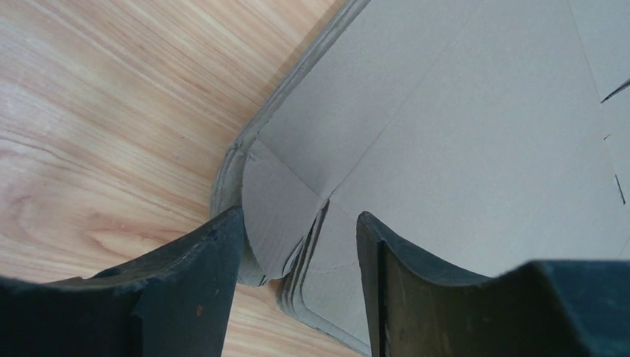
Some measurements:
As far as I can tell, point [362, 164] is 19.0 centimetres from the camera.
Of point [27, 327] and point [611, 49], nearest the camera position is point [27, 327].
When point [56, 203] and point [374, 53] are compared by camera distance, the farther is point [374, 53].
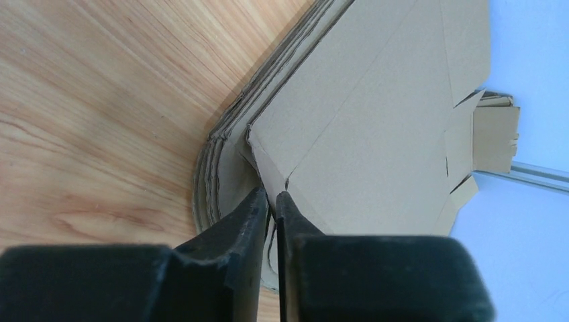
As far as I can tell, point [180, 123] is 14.3 centimetres from the camera.
Of point [109, 47] and point [158, 140], nearest the camera position is point [109, 47].
When point [431, 141] and point [357, 48] are compared by camera distance, the farther is point [431, 141].
